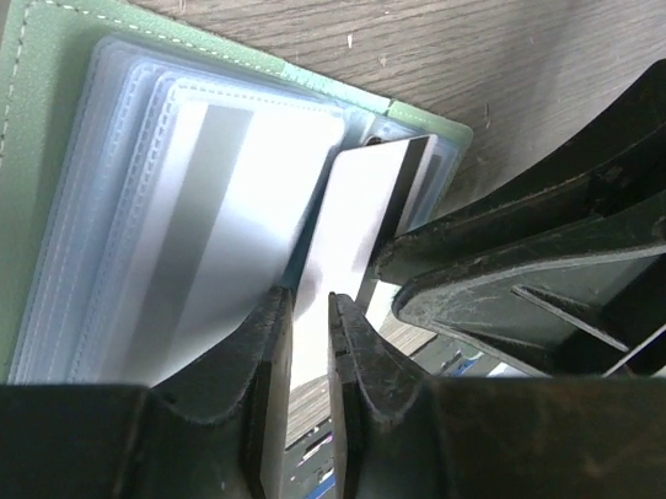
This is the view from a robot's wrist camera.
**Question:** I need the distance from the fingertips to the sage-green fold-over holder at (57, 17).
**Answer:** 93 millimeters

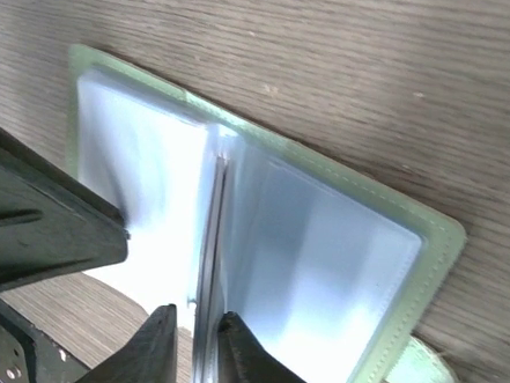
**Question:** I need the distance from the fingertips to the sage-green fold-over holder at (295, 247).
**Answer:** 44 millimeters

